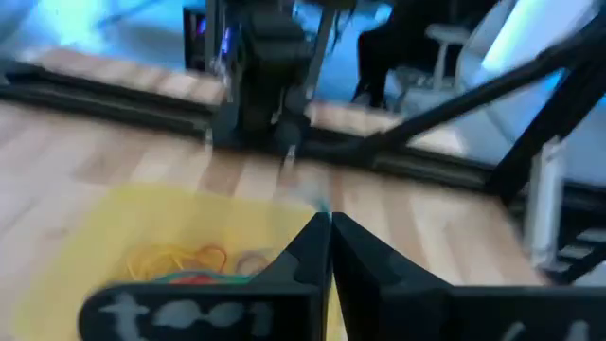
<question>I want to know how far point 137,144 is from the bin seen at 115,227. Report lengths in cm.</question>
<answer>18.2 cm.</answer>
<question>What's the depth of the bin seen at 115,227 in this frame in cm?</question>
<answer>24.5 cm.</answer>
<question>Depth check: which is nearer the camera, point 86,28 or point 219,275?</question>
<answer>Point 219,275.</answer>
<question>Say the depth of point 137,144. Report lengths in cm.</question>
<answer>39.5 cm.</answer>
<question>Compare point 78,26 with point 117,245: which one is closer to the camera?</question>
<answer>Point 117,245.</answer>
